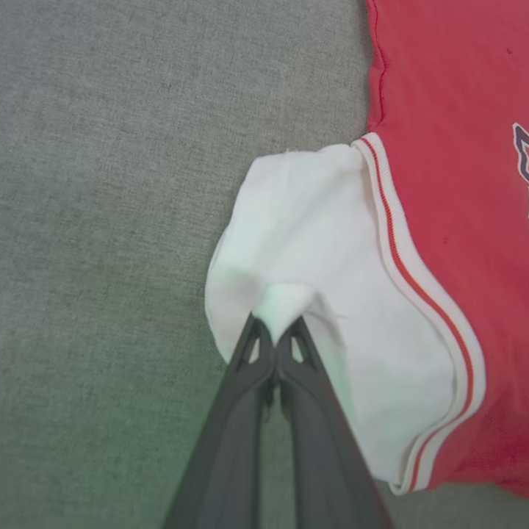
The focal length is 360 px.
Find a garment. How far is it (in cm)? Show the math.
Pixel: (298, 265)
Edge pixels: (252, 165), (392, 482)
Apparent size = √((392 - 252)² + (482 - 165)²) = 347 px
Real size ≈ 12.8 cm
Distance from the camera = focal length · real size / apparent size = 360 · 12.8 / 347 = 13.3 cm
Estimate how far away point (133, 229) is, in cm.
13.3
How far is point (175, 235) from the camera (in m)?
0.137
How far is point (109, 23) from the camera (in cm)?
15.5
